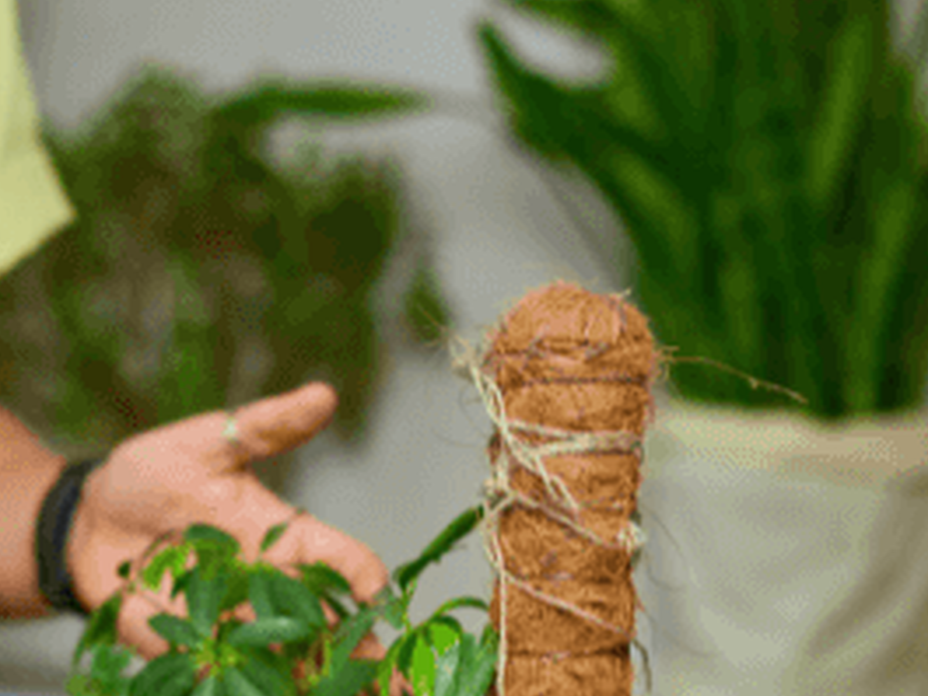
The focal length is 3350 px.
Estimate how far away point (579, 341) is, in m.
1.151
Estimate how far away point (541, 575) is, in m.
1.171
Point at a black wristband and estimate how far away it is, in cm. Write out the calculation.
Pixel: (61, 536)
Endpoints: (54, 610), (71, 463)
Size in pixels = √((71 - 54)² + (610 - 463)²) = 148 px
Real size ≈ 6.8 cm
Distance = focal length × real size / size in pixels = 3350 × 6.8 / 148 = 153.9 cm
